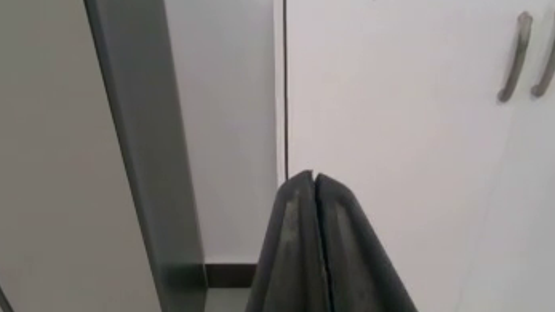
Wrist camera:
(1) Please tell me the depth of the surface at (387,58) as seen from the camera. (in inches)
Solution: Around 24.0 inches
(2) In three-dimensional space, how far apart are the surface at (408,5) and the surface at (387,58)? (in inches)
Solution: Around 2.4 inches
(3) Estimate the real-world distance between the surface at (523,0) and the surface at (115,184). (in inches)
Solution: Around 21.3 inches
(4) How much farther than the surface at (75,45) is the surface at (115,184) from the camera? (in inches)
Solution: Around 4.7 inches
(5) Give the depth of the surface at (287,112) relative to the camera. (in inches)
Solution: Around 25.7 inches
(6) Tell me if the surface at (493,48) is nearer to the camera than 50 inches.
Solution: Yes
